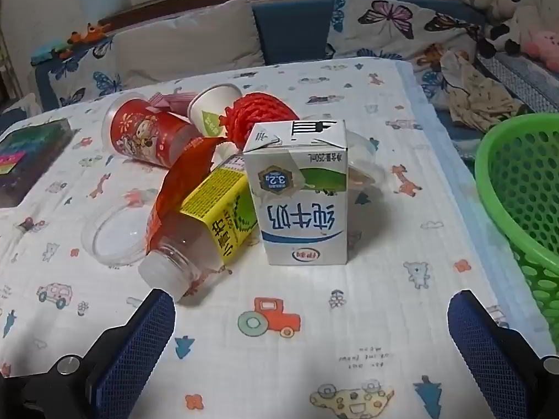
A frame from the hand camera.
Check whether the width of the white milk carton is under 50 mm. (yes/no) No
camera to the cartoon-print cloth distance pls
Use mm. Approximately 189 mm.
